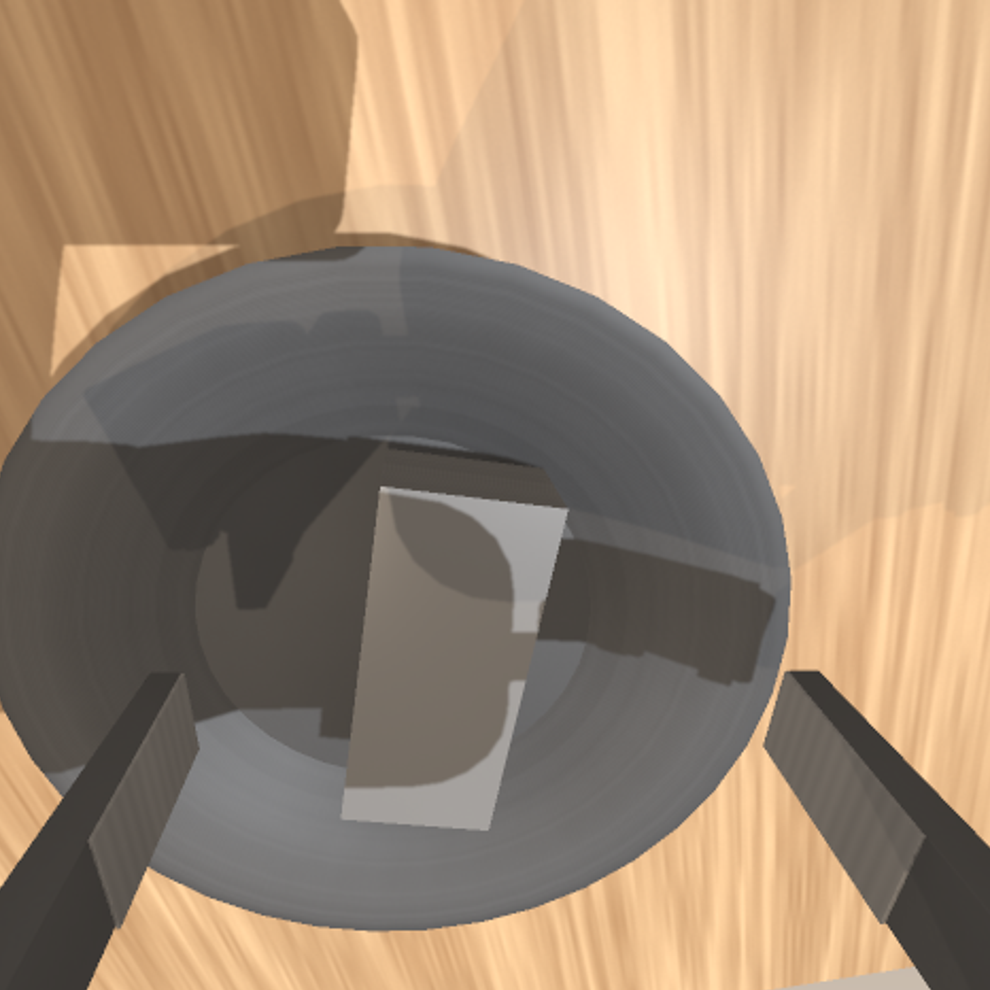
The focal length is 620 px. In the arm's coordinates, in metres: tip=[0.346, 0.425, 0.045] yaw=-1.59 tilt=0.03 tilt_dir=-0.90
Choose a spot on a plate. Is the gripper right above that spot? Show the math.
Plate: at (262, 561)
Where the gripper would land: (478, 681)
Offset right in the image: about -0.043 m
Offset up in the image: about 0.013 m
Image right, in the arm's axes = (cos(yaw), sin(yaw)) = (cos(-1.59), sin(-1.59)) = (-0.019, -1.000)
Image up, in the arm's axes = (-sin(yaw), cos(yaw)) = (1.000, -0.019)
Move = offset right * image right + offset up * image up = -0.043 * (-0.019, -1.000) + 0.013 * (1.000, -0.019) = (0.014, 0.043) m
Goal = tip + move = (0.346, 0.425) + (0.014, 0.043) = (0.360, 0.468) m
Distance to move = sqrt(0.014^2 + 0.043^2) = 0.045 m
Lined up (within 0.02 m)? 0.045 >= 0.02, so no
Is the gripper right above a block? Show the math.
Block: at (447, 636)
Where the gripper would land: (478, 681)
Offset right in the image: about -0.005 m
Offset up in the image: about 0.010 m
Image right, in the arm's axes = (cos(yaw), sin(yaw)) = (cos(-1.59), sin(-1.59)) = (-0.019, -1.000)
Image up, in the arm's axes = (-sin(yaw), cos(yaw)) = (1.000, -0.019)
Move = offset right * image right + offset up * image up = -0.005 * (-0.019, -1.000) + 0.010 * (1.000, -0.019) = (0.010, 0.005) m
Goal = tip + move = (0.346, 0.425) + (0.010, 0.005) = (0.356, 0.430) m
Distance to move = sqrt(0.010^2 + 0.005^2) = 0.011 m
Lined up (within 0.02 m)? 0.011 < 0.02, so yes
